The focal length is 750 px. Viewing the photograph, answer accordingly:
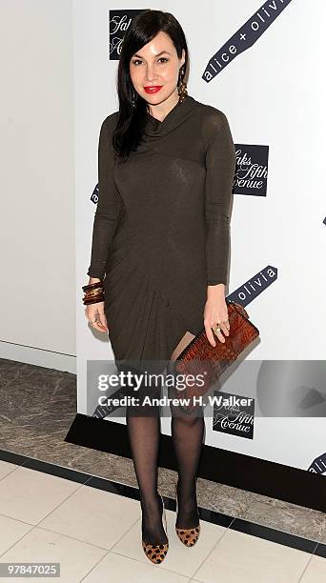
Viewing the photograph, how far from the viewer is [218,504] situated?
9.07ft

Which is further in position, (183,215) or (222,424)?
(222,424)

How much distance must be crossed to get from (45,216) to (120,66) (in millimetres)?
1646

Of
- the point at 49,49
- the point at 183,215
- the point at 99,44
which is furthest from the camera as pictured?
the point at 49,49

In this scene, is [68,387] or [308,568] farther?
[68,387]

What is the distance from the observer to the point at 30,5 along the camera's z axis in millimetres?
3467

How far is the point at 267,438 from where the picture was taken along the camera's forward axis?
112 inches

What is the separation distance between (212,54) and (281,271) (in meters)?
0.79

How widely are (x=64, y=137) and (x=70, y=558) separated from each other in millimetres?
1974

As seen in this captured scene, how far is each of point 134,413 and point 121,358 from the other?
0.61 feet

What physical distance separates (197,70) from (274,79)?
280 millimetres

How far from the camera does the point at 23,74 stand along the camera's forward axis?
357 centimetres

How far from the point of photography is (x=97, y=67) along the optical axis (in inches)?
110

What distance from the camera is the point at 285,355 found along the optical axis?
8.93 feet

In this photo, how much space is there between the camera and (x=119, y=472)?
296 cm

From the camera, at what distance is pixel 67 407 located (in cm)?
353

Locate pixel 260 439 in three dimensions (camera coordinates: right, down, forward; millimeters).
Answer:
(376, 570, 2867)

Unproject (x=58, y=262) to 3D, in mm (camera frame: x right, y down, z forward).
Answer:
(-528, -147, 3771)

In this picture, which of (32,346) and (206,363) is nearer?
(206,363)

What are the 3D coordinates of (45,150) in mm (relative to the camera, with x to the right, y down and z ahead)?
(-573, -689, 3629)

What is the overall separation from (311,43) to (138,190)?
0.77 m

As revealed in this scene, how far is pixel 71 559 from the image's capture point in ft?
8.00

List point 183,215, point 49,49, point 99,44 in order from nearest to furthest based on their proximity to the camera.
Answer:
1. point 183,215
2. point 99,44
3. point 49,49
